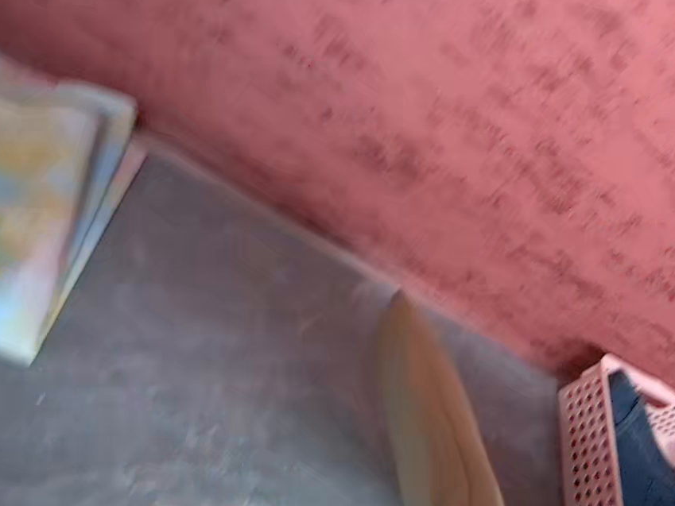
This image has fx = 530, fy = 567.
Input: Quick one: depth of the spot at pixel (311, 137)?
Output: 0.507m.
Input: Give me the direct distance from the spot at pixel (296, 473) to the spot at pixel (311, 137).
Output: 0.267m.
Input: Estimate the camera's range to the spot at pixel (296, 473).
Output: 0.431m.
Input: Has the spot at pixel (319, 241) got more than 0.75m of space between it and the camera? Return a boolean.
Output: False
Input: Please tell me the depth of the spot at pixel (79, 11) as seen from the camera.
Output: 0.485m.
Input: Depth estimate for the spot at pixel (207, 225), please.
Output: 0.511m.
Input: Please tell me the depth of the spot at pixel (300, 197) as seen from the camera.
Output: 0.564m.
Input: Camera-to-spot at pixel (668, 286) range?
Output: 0.513m.
